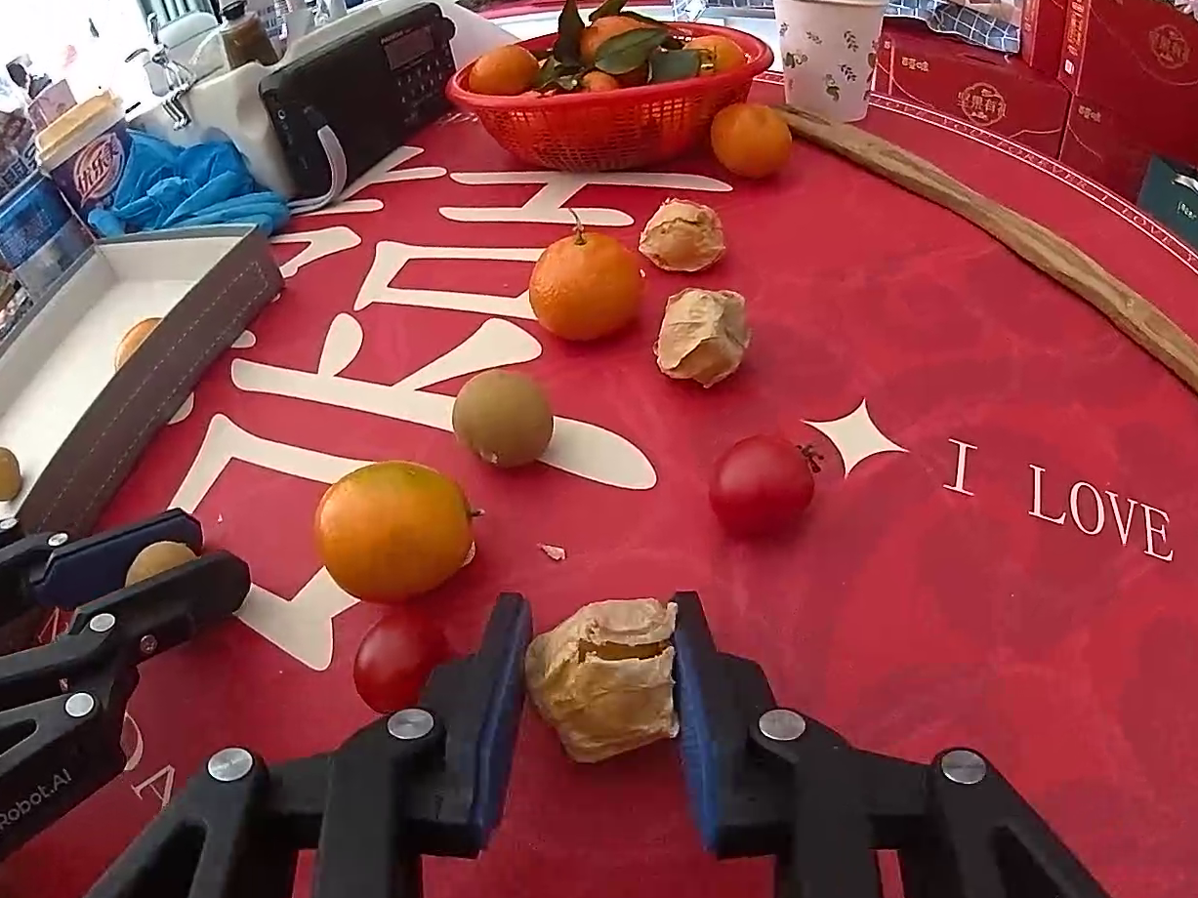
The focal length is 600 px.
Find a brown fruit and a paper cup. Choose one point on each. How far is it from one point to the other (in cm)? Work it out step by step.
Brown fruit: pixel (502, 416), depth ≈ 15.0 cm
Paper cup: pixel (827, 19), depth ≈ 24.3 cm
Gap across the image ≈ 26.9 cm
Depth gap = 24.3 − 15.0 = 9.3 cm
Straight-line distance = √(gap across the image² + depth gap²) = √(26.9² + 9.3²) = 28.5 cm
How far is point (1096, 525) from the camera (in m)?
0.125
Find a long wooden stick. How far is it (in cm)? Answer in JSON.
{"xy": [887, 160], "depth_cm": 24.3}
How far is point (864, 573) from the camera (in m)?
0.132
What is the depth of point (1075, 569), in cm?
12.0
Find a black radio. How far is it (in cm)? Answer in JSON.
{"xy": [345, 102], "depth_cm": 28.8}
